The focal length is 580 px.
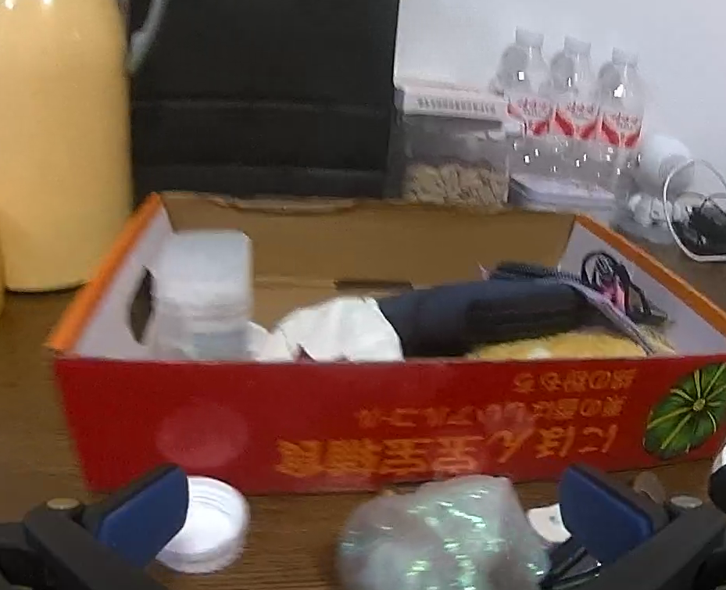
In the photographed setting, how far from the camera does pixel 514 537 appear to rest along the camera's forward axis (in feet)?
0.538

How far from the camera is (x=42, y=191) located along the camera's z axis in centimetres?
37.3

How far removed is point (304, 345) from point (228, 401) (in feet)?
0.349

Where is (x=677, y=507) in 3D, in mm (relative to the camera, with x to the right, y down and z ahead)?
(60, 40, 94)

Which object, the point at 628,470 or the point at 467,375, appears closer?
the point at 467,375

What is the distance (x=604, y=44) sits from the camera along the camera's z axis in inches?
24.54

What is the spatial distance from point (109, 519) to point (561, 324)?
0.224 m

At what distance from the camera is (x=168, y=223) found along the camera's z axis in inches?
15.53

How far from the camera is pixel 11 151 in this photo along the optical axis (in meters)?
0.355

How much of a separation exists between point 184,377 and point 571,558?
0.514ft

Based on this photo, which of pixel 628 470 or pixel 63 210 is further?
pixel 63 210

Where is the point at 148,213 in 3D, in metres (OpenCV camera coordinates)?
(-0.137, -0.053, 0.353)

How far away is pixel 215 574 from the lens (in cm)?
19.5

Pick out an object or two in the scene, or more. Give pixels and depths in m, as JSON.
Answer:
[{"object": "crinkly iridescent bag", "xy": [444, 554], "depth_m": 0.156}]

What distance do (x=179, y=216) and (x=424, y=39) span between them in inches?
14.50

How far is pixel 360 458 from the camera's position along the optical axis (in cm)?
23.0

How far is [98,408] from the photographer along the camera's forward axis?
203 millimetres

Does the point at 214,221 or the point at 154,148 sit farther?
the point at 154,148
